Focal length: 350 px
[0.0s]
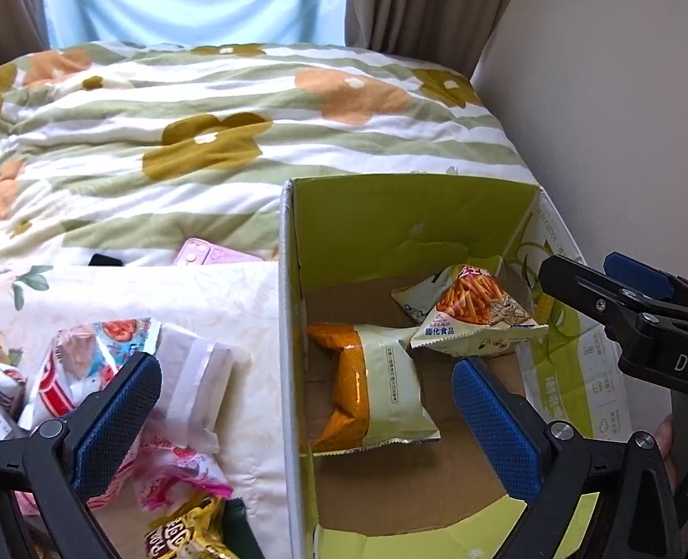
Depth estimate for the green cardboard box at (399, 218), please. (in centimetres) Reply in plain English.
It's about 30.9 centimeters away.

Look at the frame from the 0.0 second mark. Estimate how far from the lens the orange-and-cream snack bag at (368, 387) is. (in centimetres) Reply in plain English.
It's 25.4 centimeters away.

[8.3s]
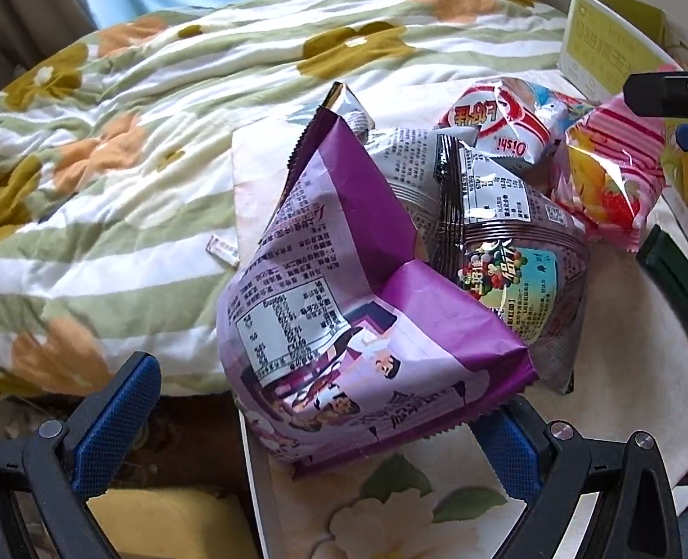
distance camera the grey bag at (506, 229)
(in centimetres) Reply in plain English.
Estimated at 14.8 centimeters.

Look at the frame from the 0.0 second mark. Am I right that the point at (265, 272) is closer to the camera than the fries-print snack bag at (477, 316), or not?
No.

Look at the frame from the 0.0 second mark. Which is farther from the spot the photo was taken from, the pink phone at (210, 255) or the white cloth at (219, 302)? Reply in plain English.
The pink phone is deeper.

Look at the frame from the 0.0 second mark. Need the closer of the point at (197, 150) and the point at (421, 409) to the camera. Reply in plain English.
The point at (421, 409) is in front.

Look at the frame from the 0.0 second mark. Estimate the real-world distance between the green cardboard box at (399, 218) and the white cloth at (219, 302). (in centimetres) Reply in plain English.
Approximately 19.5 centimeters.

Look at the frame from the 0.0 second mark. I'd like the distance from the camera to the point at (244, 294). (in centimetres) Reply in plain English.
34.4 centimeters from the camera.

